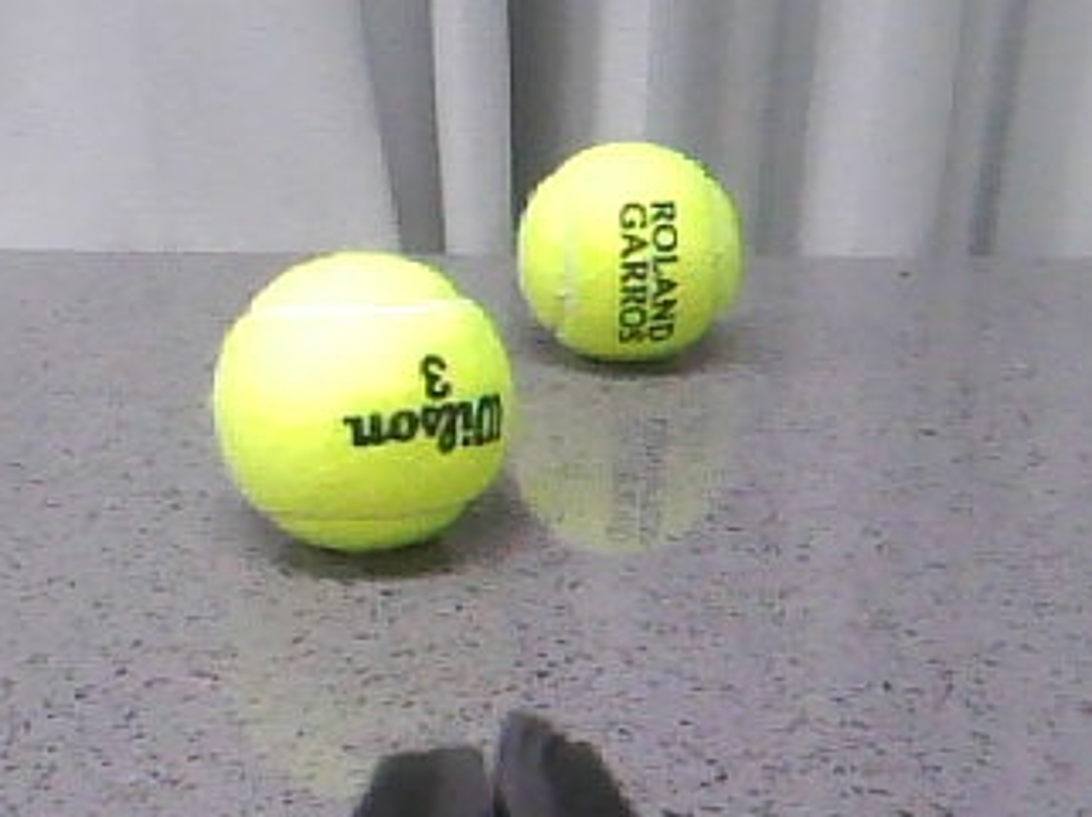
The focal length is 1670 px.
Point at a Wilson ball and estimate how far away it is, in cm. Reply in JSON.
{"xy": [365, 403], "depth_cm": 34.4}
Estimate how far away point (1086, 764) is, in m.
0.30
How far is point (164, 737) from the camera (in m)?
0.30
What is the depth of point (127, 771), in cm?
29.1
